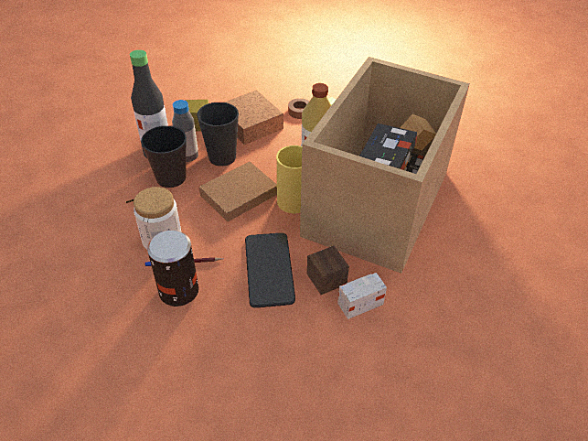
Identify whichever of the box located at (256,117) and the mug located at (289,178) lies farther from the camera.
Answer: The box.
Going by depth from the camera, is the bottle located at (145,96) the nearer one relative to the spot at (187,269)? Reply YES or NO.
Answer: NO.
If you stretched a string from the jar located at (155,213) straight to the box located at (256,117), how long would it be?
Answer: 38.5 cm.
What depth does the camera see the spot at (294,156) at?
Answer: 111.2 cm.
Has the spot at (433,69) got more than 76 cm of space between it and the camera? Reply YES or NO.
Answer: YES.
Distance, the mug located at (289,178) to the spot at (315,100)?
Answer: 15.7 cm.
What depth would a depth sensor at the camera report for the jar located at (155,213)?
Answer: 98.7 cm.
